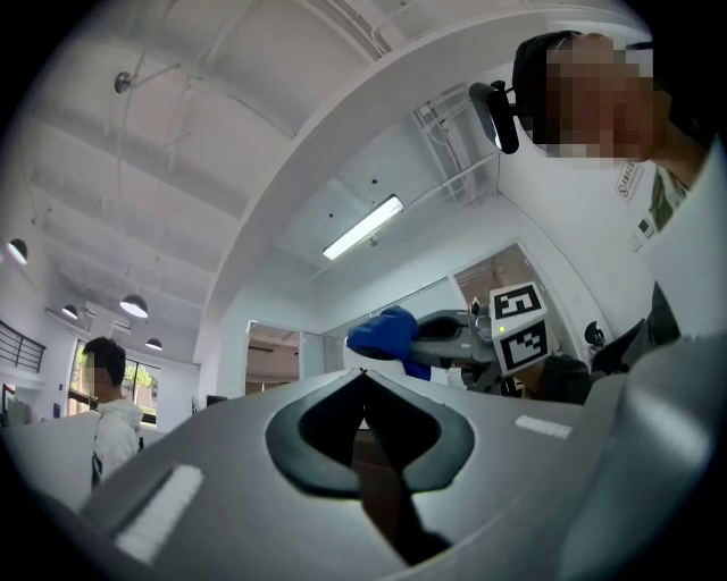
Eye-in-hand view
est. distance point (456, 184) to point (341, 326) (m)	2.96
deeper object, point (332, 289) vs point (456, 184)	point (332, 289)
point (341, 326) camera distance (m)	2.93
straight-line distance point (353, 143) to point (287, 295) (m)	2.94
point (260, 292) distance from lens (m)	2.74
